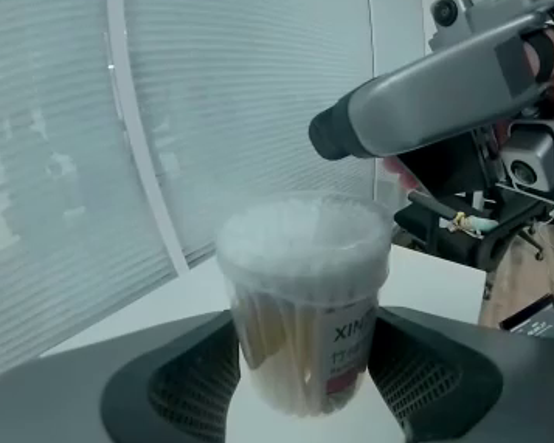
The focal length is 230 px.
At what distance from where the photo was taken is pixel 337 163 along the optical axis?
3.056ft

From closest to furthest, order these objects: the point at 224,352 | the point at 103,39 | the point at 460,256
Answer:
the point at 224,352 < the point at 103,39 < the point at 460,256

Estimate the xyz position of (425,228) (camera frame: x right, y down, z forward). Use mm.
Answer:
(743, 47, 1043)

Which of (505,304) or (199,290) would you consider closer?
(199,290)

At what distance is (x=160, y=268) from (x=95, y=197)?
226 mm

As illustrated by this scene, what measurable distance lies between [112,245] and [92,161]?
0.179 meters

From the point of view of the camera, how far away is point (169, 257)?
21.63 inches

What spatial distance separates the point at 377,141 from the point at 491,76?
4.0 centimetres

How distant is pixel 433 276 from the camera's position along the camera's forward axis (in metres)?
0.429

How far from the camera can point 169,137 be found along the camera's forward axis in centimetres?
48.1

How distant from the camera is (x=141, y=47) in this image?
1.220 feet

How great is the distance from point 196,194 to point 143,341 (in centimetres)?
53.9

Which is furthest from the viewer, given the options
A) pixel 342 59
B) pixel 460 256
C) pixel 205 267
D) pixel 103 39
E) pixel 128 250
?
pixel 460 256

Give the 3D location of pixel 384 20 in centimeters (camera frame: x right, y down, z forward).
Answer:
(54.7, -105.2, 89.3)

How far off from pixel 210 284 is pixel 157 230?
17.4 centimetres

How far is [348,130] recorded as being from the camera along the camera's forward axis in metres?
0.071

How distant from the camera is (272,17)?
528mm

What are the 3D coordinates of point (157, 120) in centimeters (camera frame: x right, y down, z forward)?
(-26.1, -21.3, 45.1)

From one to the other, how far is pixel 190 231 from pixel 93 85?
38.8 centimetres

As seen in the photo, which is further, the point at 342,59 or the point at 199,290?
the point at 342,59

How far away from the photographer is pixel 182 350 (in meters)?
0.061

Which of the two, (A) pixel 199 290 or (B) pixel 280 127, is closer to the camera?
(A) pixel 199 290

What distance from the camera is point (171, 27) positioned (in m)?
0.389
